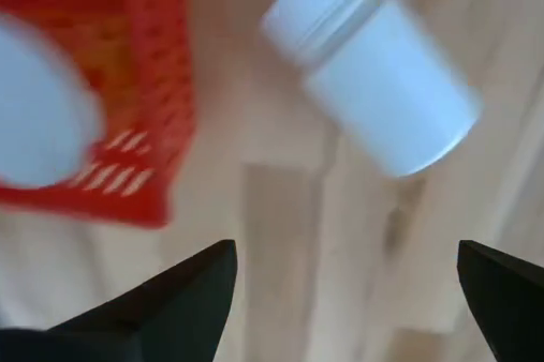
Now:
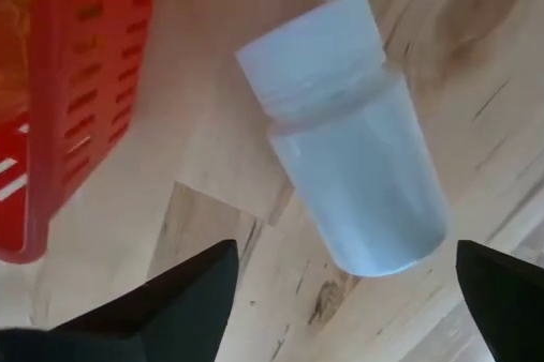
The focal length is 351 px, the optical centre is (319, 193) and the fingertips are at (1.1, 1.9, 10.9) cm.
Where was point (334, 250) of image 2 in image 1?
[381, 159]
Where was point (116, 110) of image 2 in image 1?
[186, 111]
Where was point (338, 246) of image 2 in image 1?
[383, 154]
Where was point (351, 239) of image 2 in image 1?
[390, 143]
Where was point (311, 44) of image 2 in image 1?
out of view
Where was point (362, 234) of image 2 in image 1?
[397, 133]
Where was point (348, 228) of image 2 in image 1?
[385, 133]
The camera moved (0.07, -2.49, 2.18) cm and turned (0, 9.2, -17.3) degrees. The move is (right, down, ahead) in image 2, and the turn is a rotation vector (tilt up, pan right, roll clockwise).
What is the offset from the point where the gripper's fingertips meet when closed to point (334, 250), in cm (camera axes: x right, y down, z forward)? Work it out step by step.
In image 1: (381, 159)
Lens distortion: small
With the camera's turn undone = (381, 159) rotated by (0, -9.2, 17.3) degrees = (332, 171)
Disparity in y = 171 - 250 = -79 px
Pixels from centre = 171 - 193 = -22 px
Depth = (focal length × move down - pixels from centre × move ahead) / disparity = (351 × (-2.49) - (-22) × 2.18) / (-79) = (-873.99 - (-47.96)) / (-79) = -826.03 / (-79) = 10.5 cm
Right of the camera = (x - centre x) × depth / focal length = (334 - 319) × 10.5 / 351 = 0.4 cm
Down from the camera = (y - centre y) × depth / focal length = (250 - 193) × 10.5 / 351 = 1.7 cm
Offset = (right, down, depth) - fingertips = (0.4, 1.7, 10.5) - (1.1, 1.9, 10.9) = (-0.7, -0.2, -0.4) cm
Would the fingertips close on that exact spot? yes
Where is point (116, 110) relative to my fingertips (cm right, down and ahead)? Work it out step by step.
In image 1: (186, 111)
Lens distortion: small
With the camera's turn undone = (186, 111) rotated by (0, -9.2, 17.3) degrees = (152, 58)
Disparity in y = 58 - 110 = -52 px
Pixels from centre = 58 - 193 = -135 px
Depth = (focal length × move down - pixels from centre × move ahead) / disparity = (351 × (-2.49) - (-135) × 2.18) / (-52) = (-873.99 - (-294.3)) / (-52) = -579.69 / (-52) = 11.1 cm
Right of the camera = (x - centre x) × depth / focal length = (116 - 319) × 11.1 / 351 = -6.4 cm
Down from the camera = (y - centre y) × depth / focal length = (110 - 193) × 11.1 / 351 = -2.6 cm
Offset = (right, down, depth) - fingertips = (-6.4, -2.6, 11.1) - (1.1, 1.9, 10.9) = (-7.5, -4.5, 0.2) cm
Would the fingertips close on that exact spot? no
